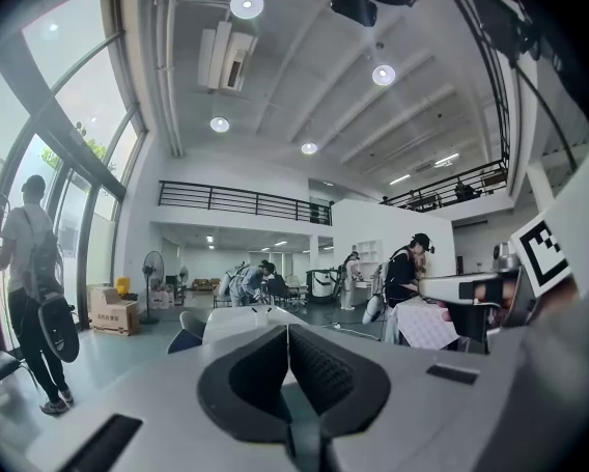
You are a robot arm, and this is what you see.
Which is farther away in this picture, pixel (255, 150) or pixel (149, 246)? Reply in plain English. Answer: pixel (255, 150)
What's the distance from my viewpoint to pixel (384, 147)? Reply in plain English. Answer: Approximately 5.68 m.
Pixel (255, 150) and pixel (352, 161): distance? Reply in plain English. Answer: Roughly 4.26 m in a straight line.
Is the separation between pixel (336, 321) and the camera under 1.6 m? Reply YES or NO. Answer: NO
From where the camera sits, does pixel (259, 167) lie nearer than pixel (357, 308)? Reply YES or NO. Answer: NO
Say the depth of pixel (352, 161). Reply in plain English. Answer: Roughly 6.64 m.
